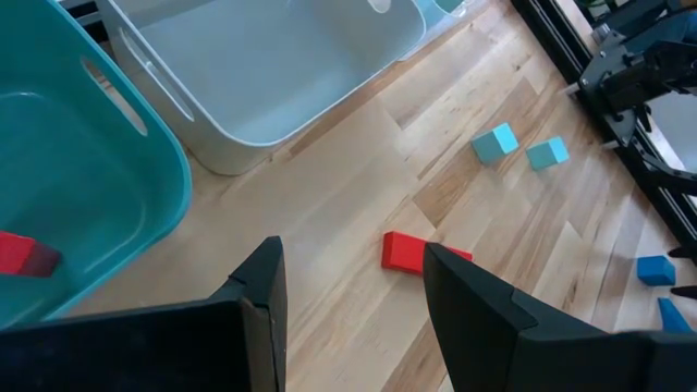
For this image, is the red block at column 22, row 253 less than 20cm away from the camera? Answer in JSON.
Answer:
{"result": true}
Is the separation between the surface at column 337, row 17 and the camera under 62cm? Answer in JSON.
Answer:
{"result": true}
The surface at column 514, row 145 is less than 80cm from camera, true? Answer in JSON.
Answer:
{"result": true}
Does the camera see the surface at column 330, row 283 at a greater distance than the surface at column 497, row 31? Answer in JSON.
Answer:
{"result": false}
